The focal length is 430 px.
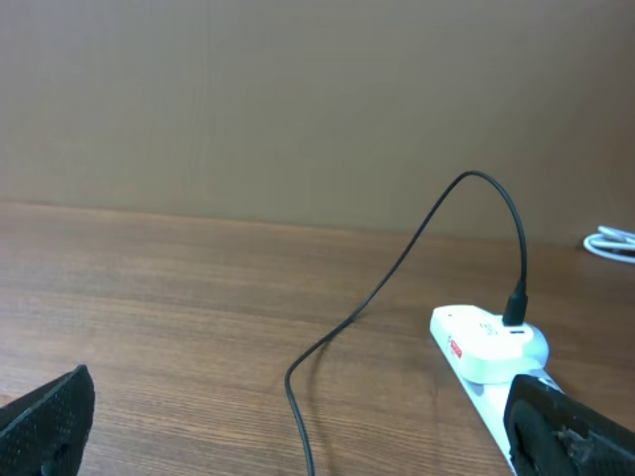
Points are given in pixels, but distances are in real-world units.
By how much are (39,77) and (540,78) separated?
67.6 centimetres

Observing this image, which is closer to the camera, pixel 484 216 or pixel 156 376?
pixel 156 376

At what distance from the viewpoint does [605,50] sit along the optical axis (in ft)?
1.681

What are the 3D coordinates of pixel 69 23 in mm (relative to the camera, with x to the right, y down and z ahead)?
(-334, -289, 558)

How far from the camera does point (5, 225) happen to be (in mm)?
600

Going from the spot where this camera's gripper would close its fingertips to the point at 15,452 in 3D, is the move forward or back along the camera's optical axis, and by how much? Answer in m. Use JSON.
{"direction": "back", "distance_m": 0.027}

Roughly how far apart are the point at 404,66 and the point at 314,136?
0.475 feet

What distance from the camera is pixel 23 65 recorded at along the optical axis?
0.590m

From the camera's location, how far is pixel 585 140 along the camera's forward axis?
1.828 ft

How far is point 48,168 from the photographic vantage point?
656mm

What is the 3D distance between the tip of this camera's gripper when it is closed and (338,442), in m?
0.234

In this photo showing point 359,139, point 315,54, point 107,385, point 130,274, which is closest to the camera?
point 107,385

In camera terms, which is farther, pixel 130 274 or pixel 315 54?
pixel 315 54

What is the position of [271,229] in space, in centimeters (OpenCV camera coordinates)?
(-6.6, -1.2, 61.8)

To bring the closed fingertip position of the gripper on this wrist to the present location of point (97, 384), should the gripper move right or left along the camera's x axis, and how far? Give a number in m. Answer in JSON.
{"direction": "left", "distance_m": 0.173}

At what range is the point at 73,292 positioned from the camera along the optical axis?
45.3cm

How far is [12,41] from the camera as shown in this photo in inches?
22.69

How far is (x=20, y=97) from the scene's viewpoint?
2.004 feet

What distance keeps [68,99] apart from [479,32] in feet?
1.851

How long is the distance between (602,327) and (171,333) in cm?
42.5

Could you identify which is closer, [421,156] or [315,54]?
[315,54]

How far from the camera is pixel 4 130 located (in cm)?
63.5

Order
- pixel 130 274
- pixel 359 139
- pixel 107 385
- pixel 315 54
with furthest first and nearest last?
pixel 359 139 → pixel 315 54 → pixel 130 274 → pixel 107 385

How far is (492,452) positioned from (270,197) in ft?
1.437

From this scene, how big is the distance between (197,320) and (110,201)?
1.163 ft

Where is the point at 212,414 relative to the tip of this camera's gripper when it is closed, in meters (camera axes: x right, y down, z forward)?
(-0.074, 0.097, 0.221)

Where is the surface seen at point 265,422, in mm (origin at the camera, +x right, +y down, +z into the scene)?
(-39, 135, 313)
